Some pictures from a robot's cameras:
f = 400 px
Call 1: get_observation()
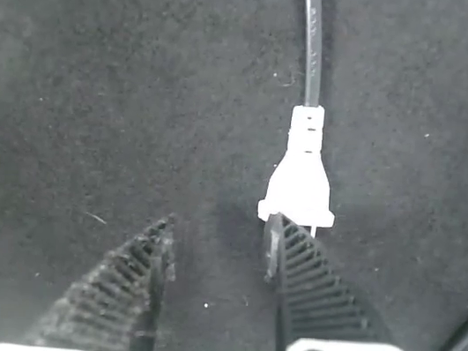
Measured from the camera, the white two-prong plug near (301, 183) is 13.7 cm away.
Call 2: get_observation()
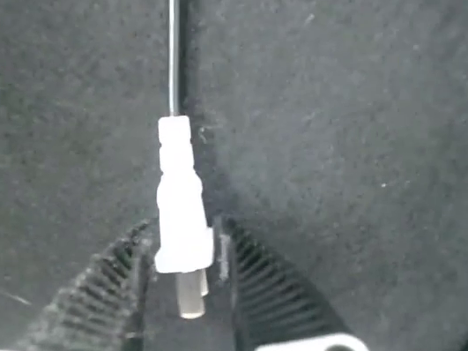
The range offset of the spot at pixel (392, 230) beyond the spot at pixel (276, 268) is 2.1 cm.
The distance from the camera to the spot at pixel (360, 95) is 11.0 cm.
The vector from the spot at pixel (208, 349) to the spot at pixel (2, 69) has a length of 10.5 cm.
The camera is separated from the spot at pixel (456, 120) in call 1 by 13.7 cm.
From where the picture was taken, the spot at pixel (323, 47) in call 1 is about 13.0 cm away.
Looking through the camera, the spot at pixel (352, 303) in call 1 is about 9.2 cm away.
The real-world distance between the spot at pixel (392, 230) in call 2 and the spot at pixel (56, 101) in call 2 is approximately 10.3 cm.
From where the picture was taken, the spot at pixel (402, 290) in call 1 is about 15.0 cm away.
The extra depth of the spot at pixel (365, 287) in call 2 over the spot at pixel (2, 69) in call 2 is 2.4 cm.
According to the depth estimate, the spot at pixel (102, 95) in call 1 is 13.1 cm from the camera.
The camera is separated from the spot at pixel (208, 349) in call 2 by 13.2 cm.
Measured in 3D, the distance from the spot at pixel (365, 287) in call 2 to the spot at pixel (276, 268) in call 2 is 4.1 cm.
